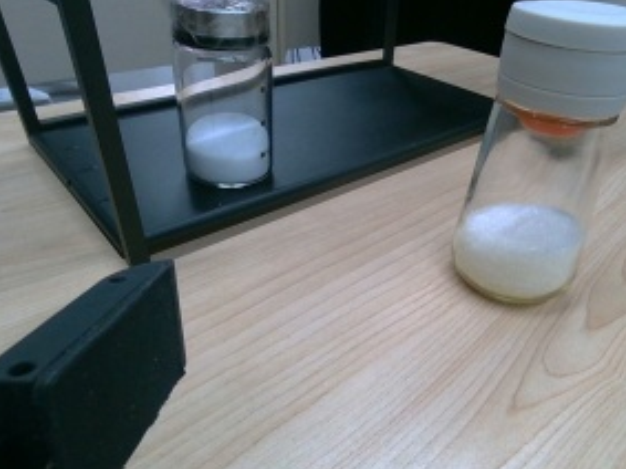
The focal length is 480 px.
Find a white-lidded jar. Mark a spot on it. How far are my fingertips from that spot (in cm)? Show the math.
Where the fingertips would meet: at (399, 276), depth ≈ 11.2 cm
White-lidded jar: at (578, 43), depth ≈ 17.6 cm
Ahead = object depth - fingertip depth = 17.6 - 11.2 = 6.4 cm
Right of the fingertips ≈ 7.2 cm
Down from the fingertips ≈ -8.2 cm
Straight-line distance = √(ahead² + right² + down²) = √(6.4² + 7.2² + (-8.2)²) = 12.7 cm
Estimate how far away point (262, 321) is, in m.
0.23
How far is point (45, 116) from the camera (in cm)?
41.8
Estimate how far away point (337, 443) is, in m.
0.18
